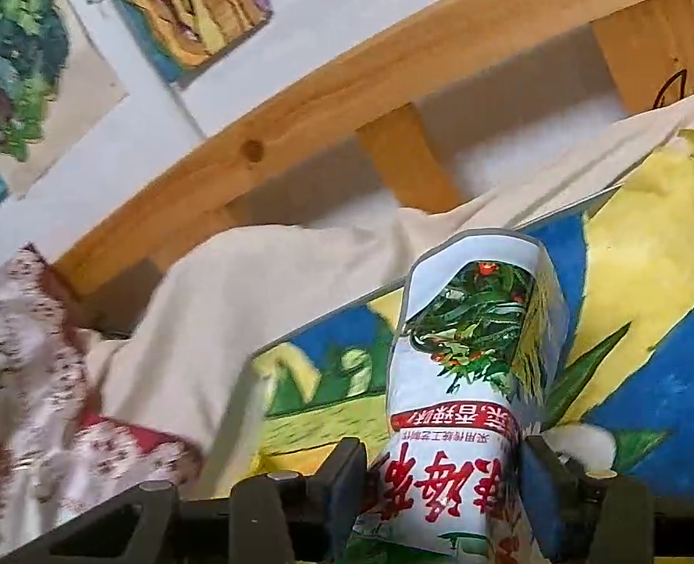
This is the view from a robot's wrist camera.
Between the dinosaur box at x=686, y=351 and the spot at pixel x=333, y=214, the more distant from the lens is the spot at pixel x=333, y=214.
The distance between the camera and the spot at pixel x=487, y=110 comes out to 16.3 inches.
Seen from the camera, the spot at pixel x=639, y=532 lies at a depth of 2.7 inches.
The estimated depth of the spot at pixel x=607, y=300 from the camera is 11.3 inches.
